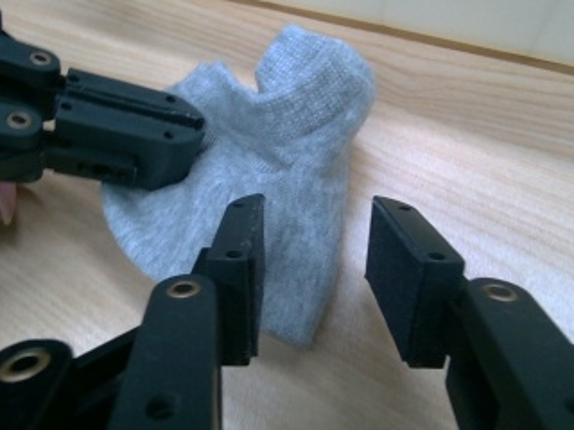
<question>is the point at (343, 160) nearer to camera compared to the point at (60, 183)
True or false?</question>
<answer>true</answer>
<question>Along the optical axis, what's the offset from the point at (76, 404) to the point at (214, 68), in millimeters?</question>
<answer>52 mm</answer>
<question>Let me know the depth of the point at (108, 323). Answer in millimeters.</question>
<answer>122 mm</answer>
